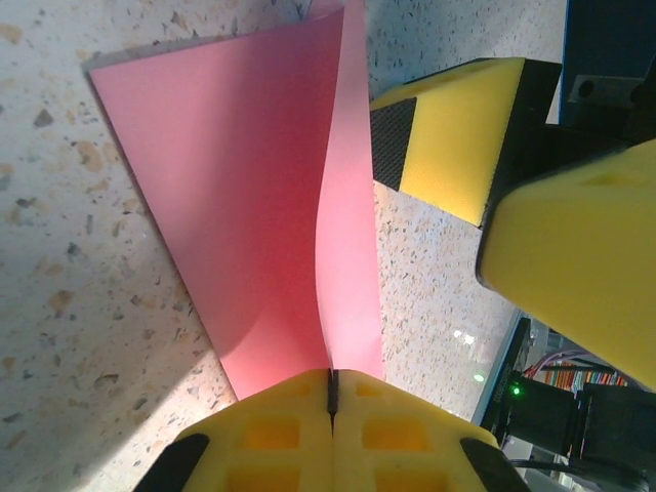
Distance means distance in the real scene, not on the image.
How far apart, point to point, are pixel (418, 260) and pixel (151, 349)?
13.9cm
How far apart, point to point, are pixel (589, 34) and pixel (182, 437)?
58.4cm
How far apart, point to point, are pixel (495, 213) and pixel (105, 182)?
6.7cm
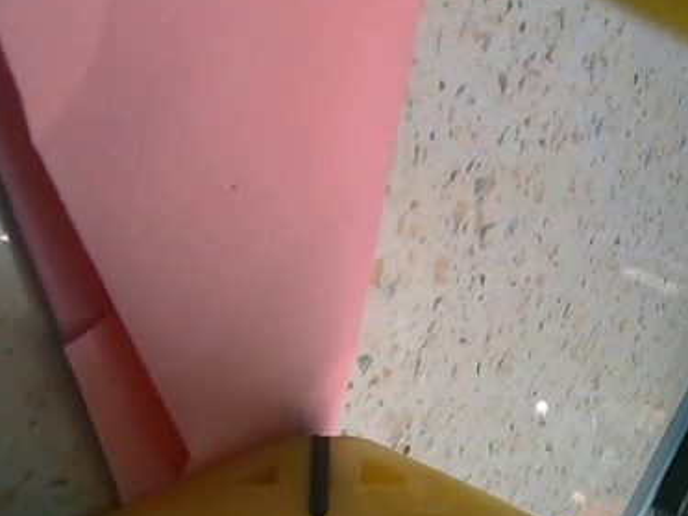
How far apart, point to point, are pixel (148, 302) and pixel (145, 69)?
2.2cm
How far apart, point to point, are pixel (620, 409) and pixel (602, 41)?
13.1cm
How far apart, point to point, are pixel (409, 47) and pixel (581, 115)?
6.3cm
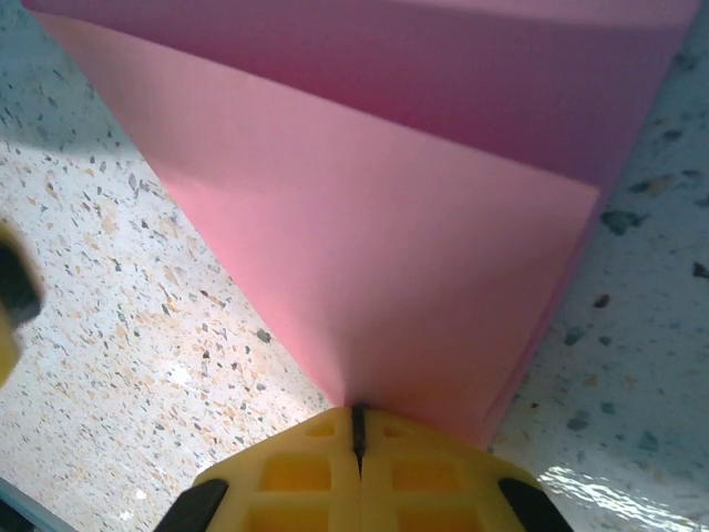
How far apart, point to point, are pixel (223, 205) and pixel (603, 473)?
8.2cm
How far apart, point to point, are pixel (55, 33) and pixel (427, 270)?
8.5cm
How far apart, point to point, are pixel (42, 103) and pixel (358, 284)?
8.4cm
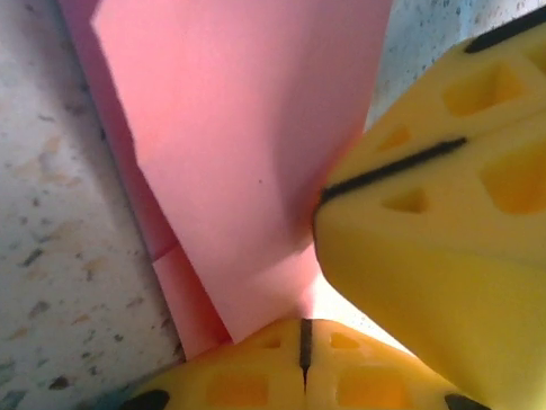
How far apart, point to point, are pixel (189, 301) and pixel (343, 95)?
4.2cm
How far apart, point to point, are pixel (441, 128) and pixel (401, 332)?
2.9cm
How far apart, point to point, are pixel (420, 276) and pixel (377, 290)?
0.9cm
